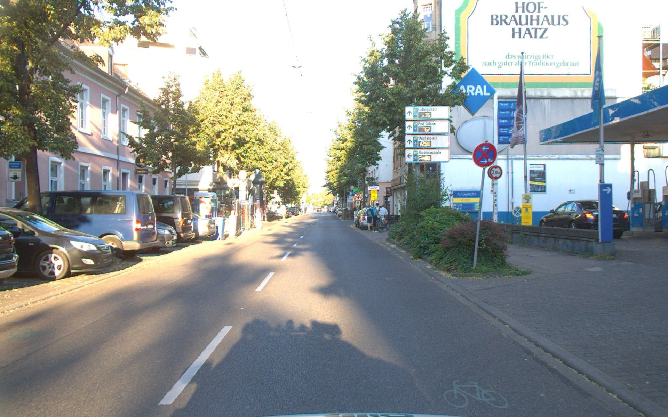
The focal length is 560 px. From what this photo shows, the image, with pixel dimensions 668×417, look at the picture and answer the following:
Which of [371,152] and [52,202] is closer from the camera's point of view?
[52,202]

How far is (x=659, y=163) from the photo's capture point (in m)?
36.0

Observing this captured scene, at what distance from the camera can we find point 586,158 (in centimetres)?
3578

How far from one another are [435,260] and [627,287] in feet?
18.5

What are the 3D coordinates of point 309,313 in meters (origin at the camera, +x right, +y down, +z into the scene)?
(-0.42, 1.49, 8.03)

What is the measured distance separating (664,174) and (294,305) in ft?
115

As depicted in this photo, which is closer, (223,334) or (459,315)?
(223,334)

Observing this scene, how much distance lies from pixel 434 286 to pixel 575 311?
3297 mm

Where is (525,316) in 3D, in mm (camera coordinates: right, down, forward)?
(2594, 1481, 7835)

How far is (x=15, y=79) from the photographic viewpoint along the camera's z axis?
12067mm

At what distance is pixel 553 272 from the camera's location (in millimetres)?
12281

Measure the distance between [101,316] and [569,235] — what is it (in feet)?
45.0

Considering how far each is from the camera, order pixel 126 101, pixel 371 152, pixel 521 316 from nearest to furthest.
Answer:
pixel 521 316
pixel 126 101
pixel 371 152

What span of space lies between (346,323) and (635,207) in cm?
2022

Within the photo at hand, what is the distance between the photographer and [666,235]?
68.7 feet

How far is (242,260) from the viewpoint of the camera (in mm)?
16267

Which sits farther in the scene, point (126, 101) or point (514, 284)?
point (126, 101)

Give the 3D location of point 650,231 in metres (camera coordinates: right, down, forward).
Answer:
(12.42, 1.00, 22.47)

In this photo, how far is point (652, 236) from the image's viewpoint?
20.9 meters

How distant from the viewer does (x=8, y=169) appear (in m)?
21.3

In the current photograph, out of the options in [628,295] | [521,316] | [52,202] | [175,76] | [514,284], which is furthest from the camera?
[175,76]

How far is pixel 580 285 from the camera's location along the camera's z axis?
10.3m

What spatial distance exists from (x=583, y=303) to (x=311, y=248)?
504 inches
